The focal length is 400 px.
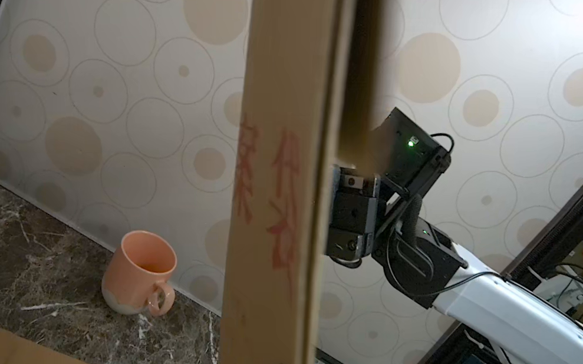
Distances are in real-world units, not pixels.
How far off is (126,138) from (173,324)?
1.032 ft

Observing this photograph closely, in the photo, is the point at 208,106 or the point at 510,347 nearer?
the point at 510,347

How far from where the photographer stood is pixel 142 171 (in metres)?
0.73

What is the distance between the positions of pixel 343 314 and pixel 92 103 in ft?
1.99

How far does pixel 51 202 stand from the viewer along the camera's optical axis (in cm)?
75.6

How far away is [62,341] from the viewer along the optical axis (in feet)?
1.74

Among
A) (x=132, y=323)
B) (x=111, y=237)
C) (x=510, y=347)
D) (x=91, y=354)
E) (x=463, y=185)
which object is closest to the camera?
(x=510, y=347)

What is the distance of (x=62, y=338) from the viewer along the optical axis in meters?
0.53

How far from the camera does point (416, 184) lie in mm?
364

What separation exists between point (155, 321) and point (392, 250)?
0.44 m

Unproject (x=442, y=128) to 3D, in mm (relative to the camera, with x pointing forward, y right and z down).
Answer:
(680, 258, -88)

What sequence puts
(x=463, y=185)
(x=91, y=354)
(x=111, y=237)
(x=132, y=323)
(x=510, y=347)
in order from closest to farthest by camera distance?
(x=510, y=347) < (x=91, y=354) < (x=132, y=323) < (x=463, y=185) < (x=111, y=237)

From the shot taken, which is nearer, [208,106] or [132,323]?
[132,323]

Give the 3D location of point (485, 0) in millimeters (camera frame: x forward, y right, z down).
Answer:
(613, 303, -266)

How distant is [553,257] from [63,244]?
847mm

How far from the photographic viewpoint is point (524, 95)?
657 millimetres

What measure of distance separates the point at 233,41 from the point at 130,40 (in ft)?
0.57

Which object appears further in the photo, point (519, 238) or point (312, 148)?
point (519, 238)

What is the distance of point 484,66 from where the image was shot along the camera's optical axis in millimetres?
644

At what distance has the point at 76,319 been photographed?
56.6cm

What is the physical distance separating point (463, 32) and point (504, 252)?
1.279ft

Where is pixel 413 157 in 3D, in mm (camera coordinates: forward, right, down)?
(361, 110, -21)

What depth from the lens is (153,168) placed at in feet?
2.38
